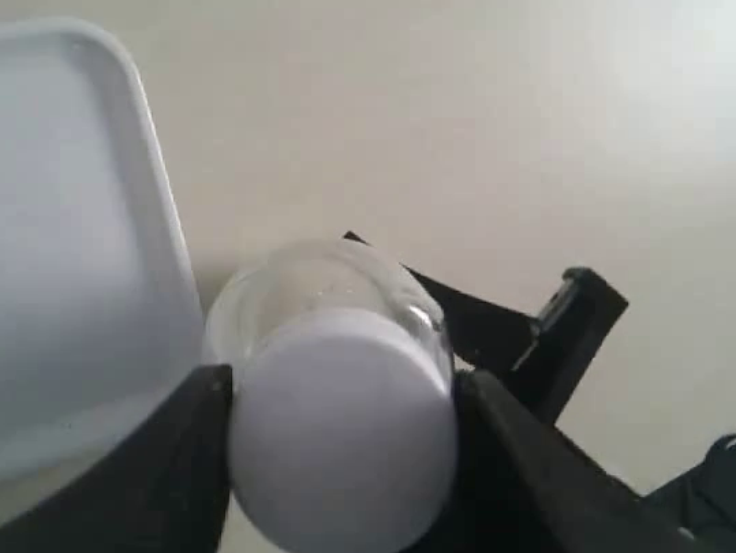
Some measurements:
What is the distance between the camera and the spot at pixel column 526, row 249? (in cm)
42.4 cm

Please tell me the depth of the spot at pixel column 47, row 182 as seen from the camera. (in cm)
30.1 cm

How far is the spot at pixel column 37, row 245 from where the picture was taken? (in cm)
30.2 cm

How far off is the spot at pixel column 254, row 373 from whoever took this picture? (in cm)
10.2 cm

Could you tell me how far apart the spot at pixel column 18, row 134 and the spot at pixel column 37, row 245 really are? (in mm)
50 mm

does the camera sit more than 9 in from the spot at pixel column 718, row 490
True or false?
true

